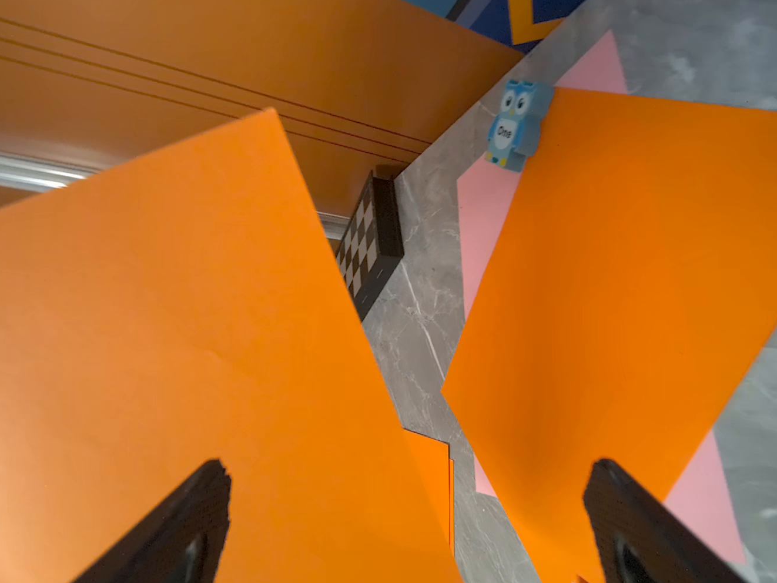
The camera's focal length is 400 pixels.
1. If the arm reached for the image centre instead of the small blue owl block at <516, 130>, which way would it be off from the small blue owl block at <516, 130>, left or right?
left
2. Would a small rightward step of the gripper, as seen by the wrist camera, shrink its side-to-side gap to the small blue owl block at <516, 130>?
yes
